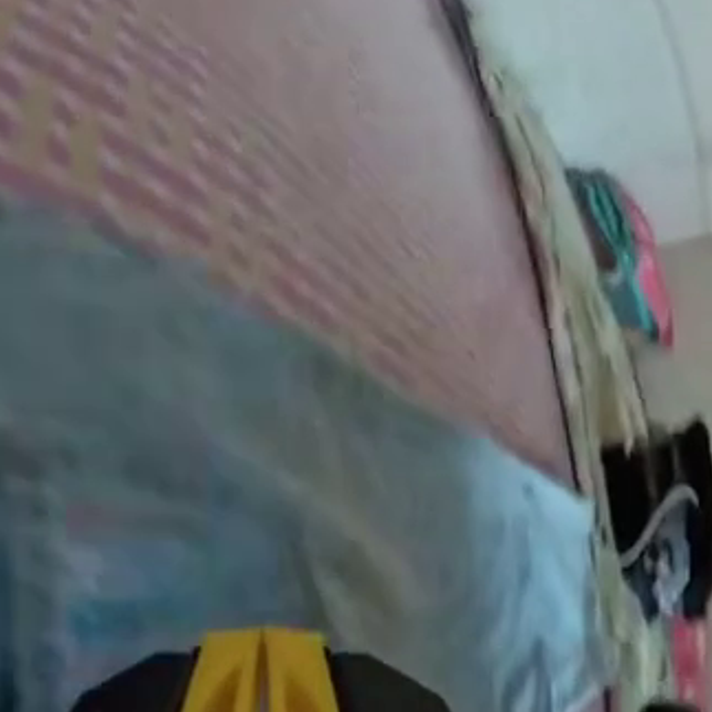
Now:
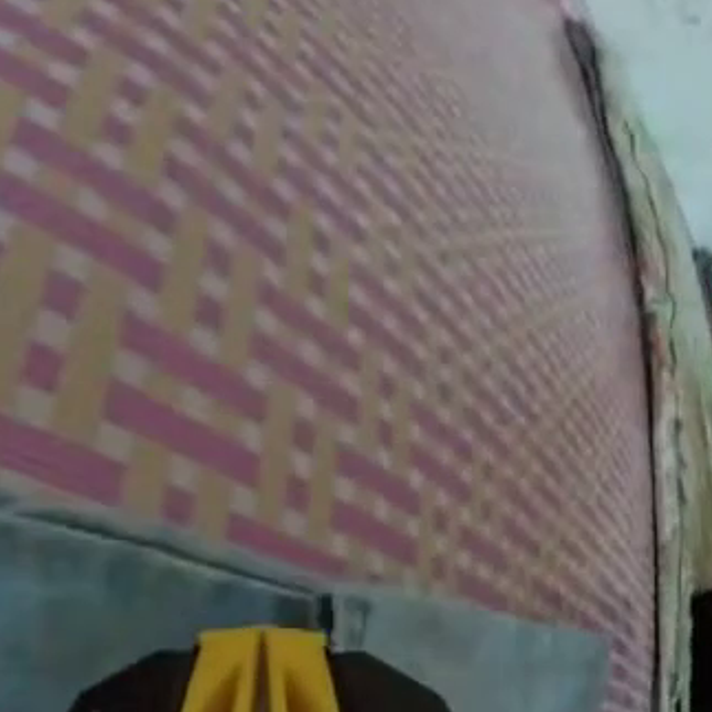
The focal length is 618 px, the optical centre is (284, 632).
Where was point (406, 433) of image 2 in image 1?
[397, 322]
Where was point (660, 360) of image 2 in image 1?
[546, 265]
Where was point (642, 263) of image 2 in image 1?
[521, 186]
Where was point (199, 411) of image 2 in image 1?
[309, 304]
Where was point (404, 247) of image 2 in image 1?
[373, 204]
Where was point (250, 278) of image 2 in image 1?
[311, 231]
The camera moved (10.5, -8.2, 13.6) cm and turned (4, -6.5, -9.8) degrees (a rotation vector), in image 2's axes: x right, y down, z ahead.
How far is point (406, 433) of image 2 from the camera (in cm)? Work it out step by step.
Match in image 1: (397, 322)
Lens distortion: too large to triangulate
Depth ≈ 27.4 cm
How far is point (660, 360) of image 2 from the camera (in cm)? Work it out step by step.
Match in image 1: (546, 265)
Lens distortion: too large to triangulate
Depth ≈ 72.6 cm
